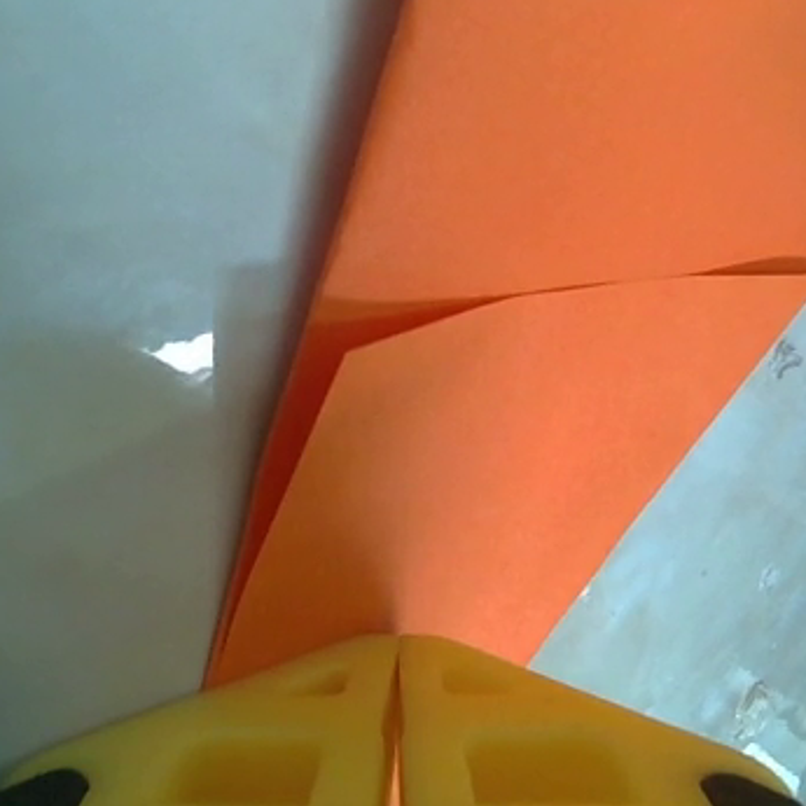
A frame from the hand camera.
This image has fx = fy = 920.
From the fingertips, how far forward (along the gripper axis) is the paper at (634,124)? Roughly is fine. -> 2 cm.
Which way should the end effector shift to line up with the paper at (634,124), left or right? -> Right.
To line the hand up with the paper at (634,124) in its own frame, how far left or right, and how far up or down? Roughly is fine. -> Right: 2 cm; up: 5 cm.
